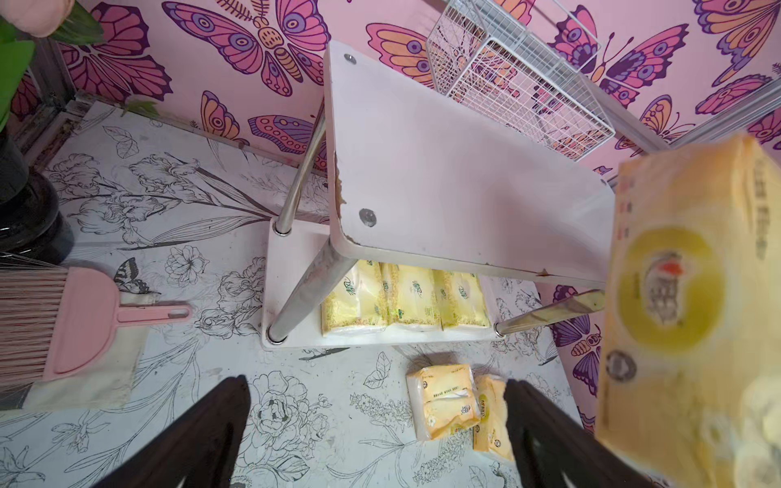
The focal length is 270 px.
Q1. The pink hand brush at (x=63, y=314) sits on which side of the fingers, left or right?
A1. Confirmed: left.

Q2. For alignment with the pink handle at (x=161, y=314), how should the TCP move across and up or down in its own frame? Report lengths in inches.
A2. The in-plane displacement from the gripper axis to the pink handle at (x=161, y=314) amounts to 11.6 inches to the left and 6.5 inches down.

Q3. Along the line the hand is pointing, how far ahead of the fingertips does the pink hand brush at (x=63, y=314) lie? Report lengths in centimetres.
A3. About 18.6 centimetres, forward only.

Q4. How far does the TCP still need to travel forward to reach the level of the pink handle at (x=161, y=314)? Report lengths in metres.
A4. 0.227 metres ahead.

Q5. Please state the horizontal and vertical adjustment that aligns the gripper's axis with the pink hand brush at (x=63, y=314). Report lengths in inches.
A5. Move 14.5 inches to the left and 5.1 inches down.

